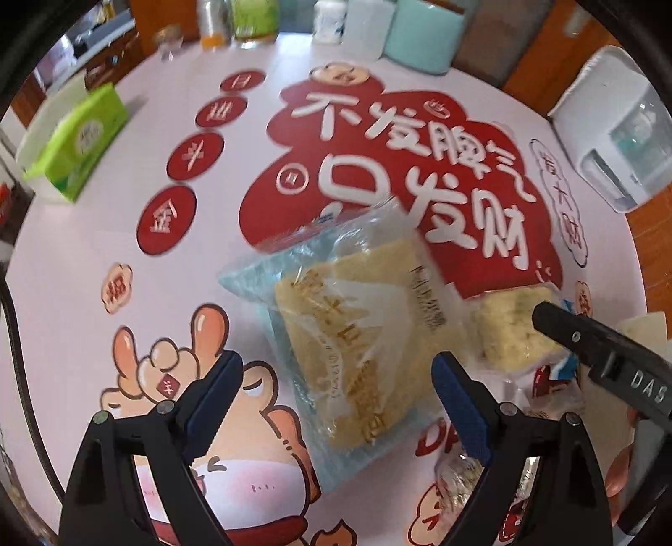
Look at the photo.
**Estimate, in the real 3D scene, the distance from the point at column 234, row 444 to the point at column 132, row 156. In inches, please.**
10.7 inches

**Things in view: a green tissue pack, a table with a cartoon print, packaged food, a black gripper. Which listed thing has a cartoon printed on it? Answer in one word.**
Table

**Of the point at column 367, row 493 and the point at column 528, row 137, which is a longer way from the camera?**
The point at column 528, row 137

**If you stretched a string from the large cracker pack at column 357, row 336 straight to the point at column 367, row 493, how long would it be, in inches?**
4.5 inches

**Compute the depth of the large cracker pack at column 357, row 336 in camera coordinates. In inches, please.**
4.6 inches

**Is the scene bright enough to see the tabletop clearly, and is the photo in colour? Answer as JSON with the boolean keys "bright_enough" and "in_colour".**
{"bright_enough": true, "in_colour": true}

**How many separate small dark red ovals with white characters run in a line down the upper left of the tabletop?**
There are four small red ovals in that line.

